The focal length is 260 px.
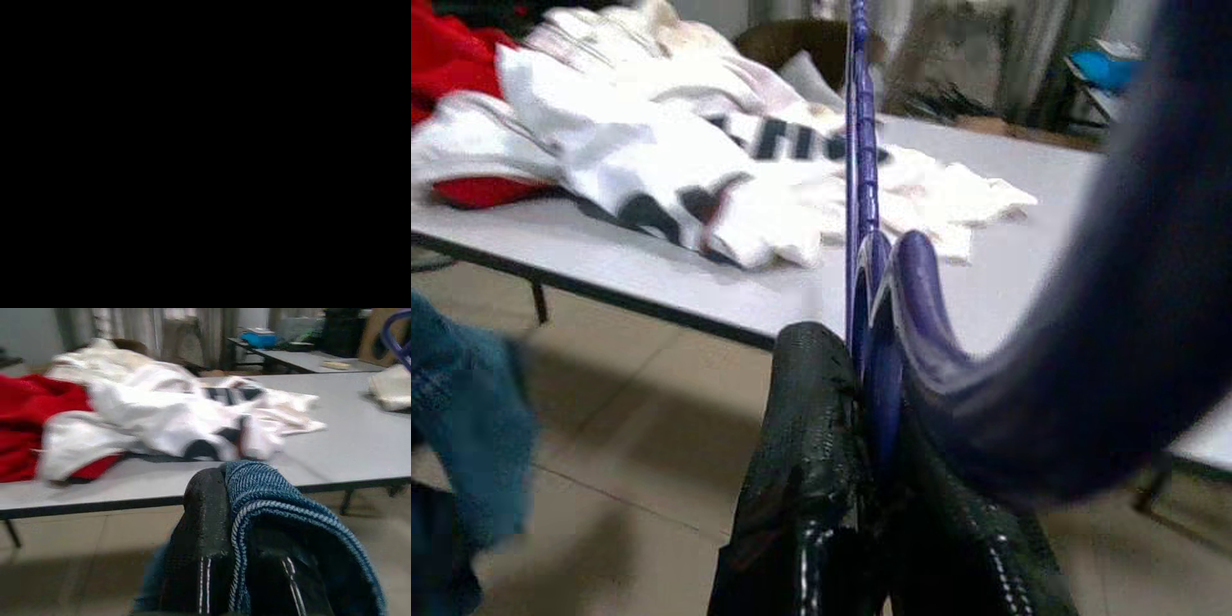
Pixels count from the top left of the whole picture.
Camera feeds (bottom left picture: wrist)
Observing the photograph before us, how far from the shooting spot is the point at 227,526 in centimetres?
5.9

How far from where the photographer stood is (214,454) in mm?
379

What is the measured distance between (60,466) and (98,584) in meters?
0.785

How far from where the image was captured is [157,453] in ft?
1.283

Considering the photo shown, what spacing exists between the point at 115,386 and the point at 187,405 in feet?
0.330

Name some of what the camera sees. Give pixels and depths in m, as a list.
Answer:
- denim (282, 513): 0.060 m

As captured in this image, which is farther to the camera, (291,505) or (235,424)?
(235,424)

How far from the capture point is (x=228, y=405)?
0.503 meters

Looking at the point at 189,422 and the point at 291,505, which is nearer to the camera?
the point at 291,505

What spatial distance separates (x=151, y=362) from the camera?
552 millimetres

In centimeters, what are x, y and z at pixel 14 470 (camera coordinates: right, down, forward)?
(-25.1, 1.1, 33.8)

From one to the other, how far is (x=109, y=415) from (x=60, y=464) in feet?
0.278

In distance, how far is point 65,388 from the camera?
394 millimetres

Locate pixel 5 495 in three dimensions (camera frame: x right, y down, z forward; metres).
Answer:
(-0.247, 0.042, 0.319)

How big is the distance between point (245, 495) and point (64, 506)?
304 millimetres

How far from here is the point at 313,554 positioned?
0.061 meters

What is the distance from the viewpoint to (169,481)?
13.54 inches

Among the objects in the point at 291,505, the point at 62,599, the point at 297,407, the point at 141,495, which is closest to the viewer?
the point at 291,505
